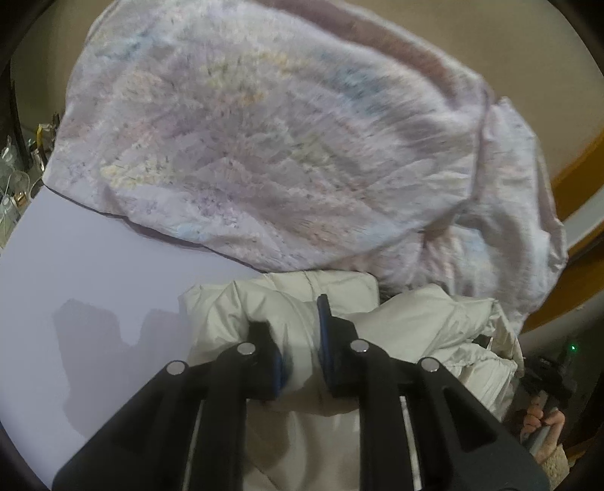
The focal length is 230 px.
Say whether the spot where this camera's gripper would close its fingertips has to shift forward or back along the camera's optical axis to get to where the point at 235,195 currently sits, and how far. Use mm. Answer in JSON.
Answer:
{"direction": "forward", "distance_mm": 87}

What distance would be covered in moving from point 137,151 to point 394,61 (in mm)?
261

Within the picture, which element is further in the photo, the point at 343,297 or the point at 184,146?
the point at 343,297

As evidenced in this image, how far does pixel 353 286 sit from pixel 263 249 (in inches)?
4.36

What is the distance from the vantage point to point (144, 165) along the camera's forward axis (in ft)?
0.60

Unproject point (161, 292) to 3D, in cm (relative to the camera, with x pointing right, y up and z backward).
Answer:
(-14.5, -4.5, -20.8)

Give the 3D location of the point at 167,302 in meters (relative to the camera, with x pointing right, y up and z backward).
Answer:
(-0.137, -0.055, -0.206)

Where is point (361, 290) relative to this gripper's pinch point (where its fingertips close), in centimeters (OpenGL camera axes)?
(7.1, -1.5, -13.6)

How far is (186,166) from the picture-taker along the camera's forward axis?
19.4 centimetres

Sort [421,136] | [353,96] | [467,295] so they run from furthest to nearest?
[467,295]
[421,136]
[353,96]

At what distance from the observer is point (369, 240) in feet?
0.82

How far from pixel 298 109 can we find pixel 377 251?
0.18 metres

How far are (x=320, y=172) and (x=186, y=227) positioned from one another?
145 mm

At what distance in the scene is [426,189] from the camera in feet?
0.76

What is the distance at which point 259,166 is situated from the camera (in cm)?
19.7

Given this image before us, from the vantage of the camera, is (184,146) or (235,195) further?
(235,195)

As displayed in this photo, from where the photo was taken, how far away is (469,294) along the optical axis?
12.32 inches

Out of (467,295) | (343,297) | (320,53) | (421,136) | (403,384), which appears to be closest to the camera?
(403,384)

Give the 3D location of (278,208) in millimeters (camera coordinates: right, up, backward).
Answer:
(-22, 39, -224)

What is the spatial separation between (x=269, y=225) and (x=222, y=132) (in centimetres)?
10.7

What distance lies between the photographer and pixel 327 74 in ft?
0.51

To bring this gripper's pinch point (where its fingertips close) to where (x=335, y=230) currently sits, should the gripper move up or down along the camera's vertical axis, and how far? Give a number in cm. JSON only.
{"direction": "up", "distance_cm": 5.4}

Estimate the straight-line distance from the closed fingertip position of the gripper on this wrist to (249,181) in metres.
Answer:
0.13

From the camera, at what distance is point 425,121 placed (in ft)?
0.60

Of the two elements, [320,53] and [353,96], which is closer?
[320,53]

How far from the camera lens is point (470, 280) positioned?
0.969 ft

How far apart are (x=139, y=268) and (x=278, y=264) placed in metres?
0.16
